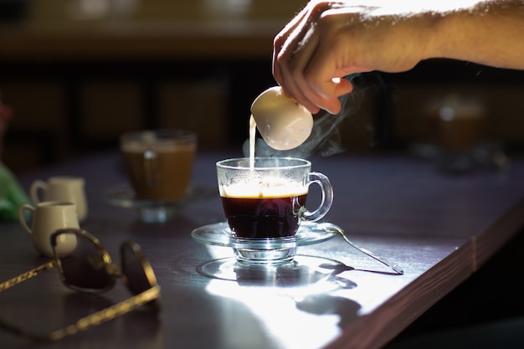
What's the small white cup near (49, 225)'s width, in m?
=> Maybe 0.061 m.
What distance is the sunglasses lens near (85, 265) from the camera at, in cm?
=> Approximately 113.0 cm.
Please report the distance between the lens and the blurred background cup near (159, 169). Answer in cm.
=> The depth is 152.0 cm.
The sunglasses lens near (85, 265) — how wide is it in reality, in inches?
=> Looks like 2.2 in.
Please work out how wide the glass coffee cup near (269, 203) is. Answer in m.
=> I'd put it at 0.102 m.
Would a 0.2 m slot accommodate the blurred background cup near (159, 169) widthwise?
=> Yes.
